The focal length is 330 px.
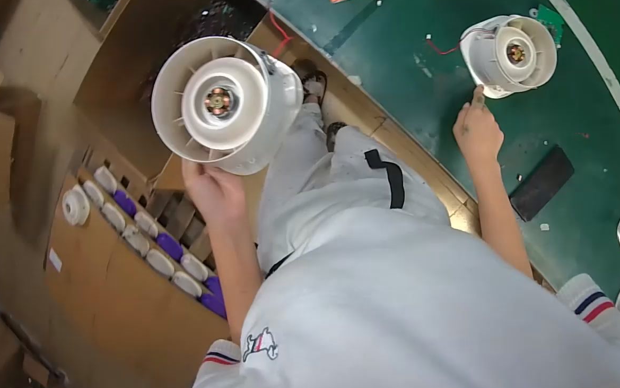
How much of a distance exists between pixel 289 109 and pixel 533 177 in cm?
47.8

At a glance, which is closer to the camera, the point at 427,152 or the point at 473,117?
the point at 473,117

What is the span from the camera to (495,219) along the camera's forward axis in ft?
1.26

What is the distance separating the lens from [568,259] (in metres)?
0.56

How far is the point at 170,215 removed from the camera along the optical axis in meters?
1.31

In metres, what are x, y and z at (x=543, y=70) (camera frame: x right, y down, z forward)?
(0.384, -0.214, 0.416)

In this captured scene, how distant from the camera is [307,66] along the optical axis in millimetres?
1109

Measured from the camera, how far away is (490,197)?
1.291ft

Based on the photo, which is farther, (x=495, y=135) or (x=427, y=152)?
(x=427, y=152)

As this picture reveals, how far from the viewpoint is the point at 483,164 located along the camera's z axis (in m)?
0.41

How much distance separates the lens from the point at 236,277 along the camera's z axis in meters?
0.37

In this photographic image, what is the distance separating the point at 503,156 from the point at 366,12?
35.4 centimetres

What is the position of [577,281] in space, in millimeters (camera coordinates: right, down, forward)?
(243, 84, 218)

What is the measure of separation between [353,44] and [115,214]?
3.744 ft

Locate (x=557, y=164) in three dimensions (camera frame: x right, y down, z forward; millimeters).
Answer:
(478, -60, 500)

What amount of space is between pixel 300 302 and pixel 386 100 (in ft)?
1.32

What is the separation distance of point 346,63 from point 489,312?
1.443 feet

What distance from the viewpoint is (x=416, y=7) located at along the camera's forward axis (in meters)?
0.46

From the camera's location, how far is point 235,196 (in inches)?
14.42

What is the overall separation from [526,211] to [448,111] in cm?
25.6
